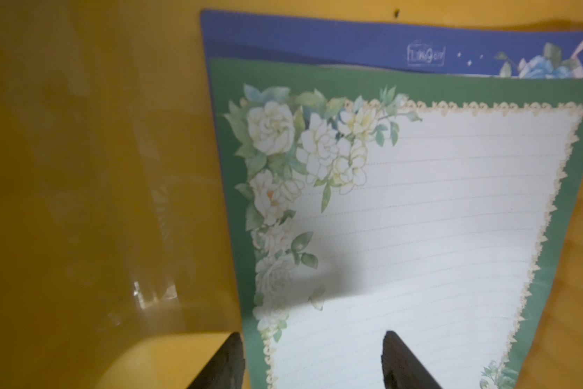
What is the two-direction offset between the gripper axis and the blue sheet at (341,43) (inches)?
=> 0.4 in right, then 3.9 in up
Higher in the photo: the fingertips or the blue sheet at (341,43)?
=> the blue sheet at (341,43)
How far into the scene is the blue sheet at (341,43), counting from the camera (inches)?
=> 3.0 in
